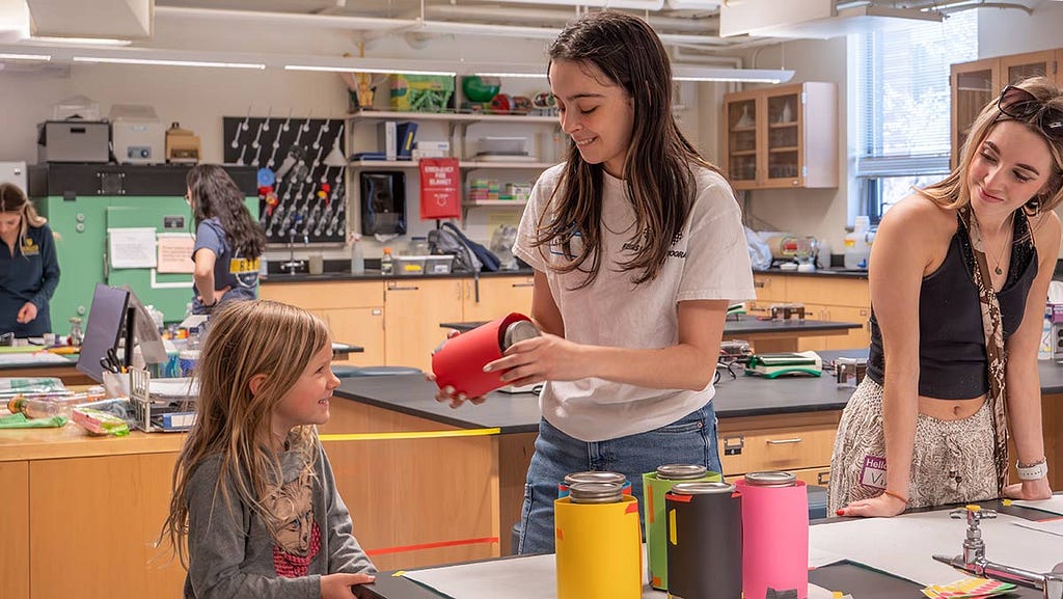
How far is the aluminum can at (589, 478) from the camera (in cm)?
149.6
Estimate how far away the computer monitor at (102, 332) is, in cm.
412.1
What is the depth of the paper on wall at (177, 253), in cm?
791.4
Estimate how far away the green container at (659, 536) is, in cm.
153.2
